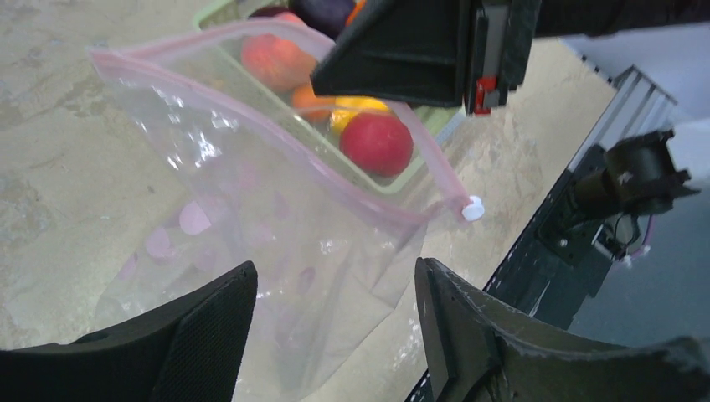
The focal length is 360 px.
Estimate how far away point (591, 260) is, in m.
0.487
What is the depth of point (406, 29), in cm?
16.4
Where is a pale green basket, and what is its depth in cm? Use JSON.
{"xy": [383, 186], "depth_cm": 37.9}
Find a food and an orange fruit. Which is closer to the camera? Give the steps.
Food: pixel (376, 138), depth ≈ 36.7 cm
Orange fruit: pixel (304, 100), depth ≈ 41.4 cm
Depths: 36.7 < 41.4
Answer: food
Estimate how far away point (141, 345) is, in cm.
6.4
